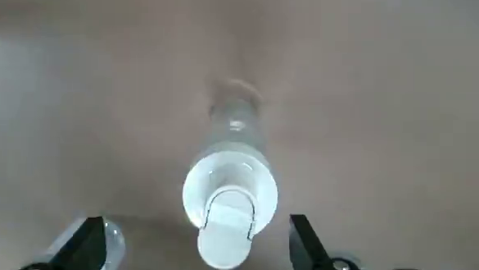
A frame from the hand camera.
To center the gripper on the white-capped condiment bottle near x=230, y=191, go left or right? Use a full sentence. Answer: In the photo, the white-capped condiment bottle near x=230, y=191 is found to the right of the gripper.
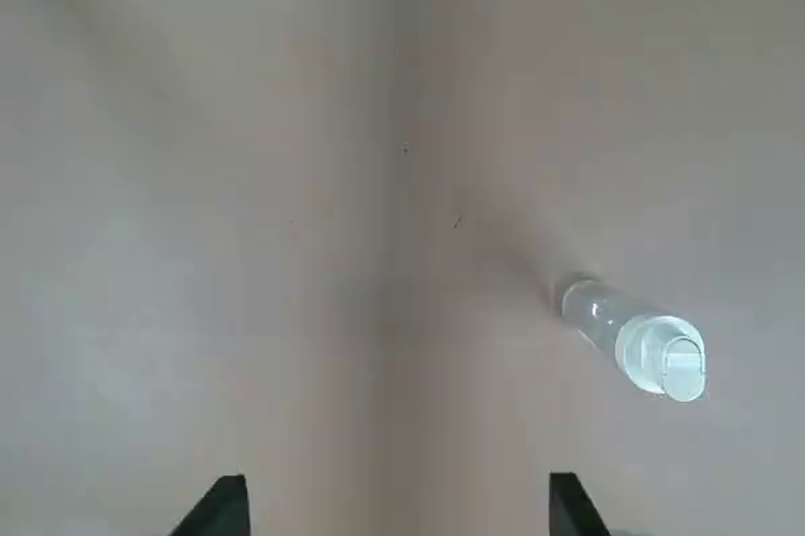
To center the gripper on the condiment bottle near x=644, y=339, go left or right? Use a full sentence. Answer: In the photo, the condiment bottle near x=644, y=339 is found to the right of the gripper.
